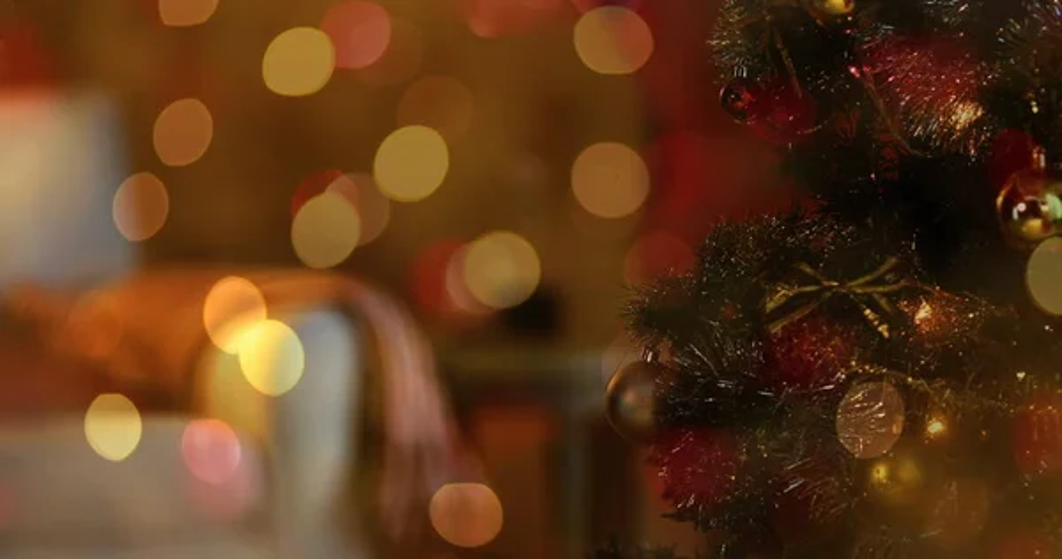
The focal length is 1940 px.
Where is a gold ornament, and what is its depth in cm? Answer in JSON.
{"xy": [827, 289], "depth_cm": 134.4}
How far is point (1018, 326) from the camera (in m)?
1.30
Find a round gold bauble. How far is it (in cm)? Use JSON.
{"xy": [634, 400], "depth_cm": 137.7}
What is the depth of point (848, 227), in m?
1.37
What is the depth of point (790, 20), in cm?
133.2
